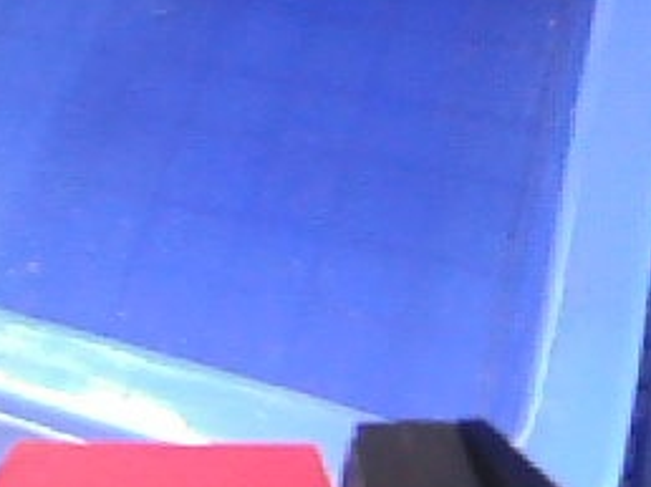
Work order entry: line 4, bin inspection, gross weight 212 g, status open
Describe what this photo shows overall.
The photo looks down into an empty blue tray or crate with paler, shiny edges along the bottom and right. A red shape and a black shape, probably parts of the gripper, poke in at the bottom edge. The picture is a bit blurry.
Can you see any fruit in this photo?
No, there is no fruit in view.
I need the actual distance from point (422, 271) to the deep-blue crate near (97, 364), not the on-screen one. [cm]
approximately 21.9 centimeters
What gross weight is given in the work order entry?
212 g
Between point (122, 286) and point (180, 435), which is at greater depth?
point (122, 286)
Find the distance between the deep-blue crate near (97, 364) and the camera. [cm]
approximately 23.0 centimeters
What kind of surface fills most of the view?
Most of the view is the flat blue bottom of a tray or crate.
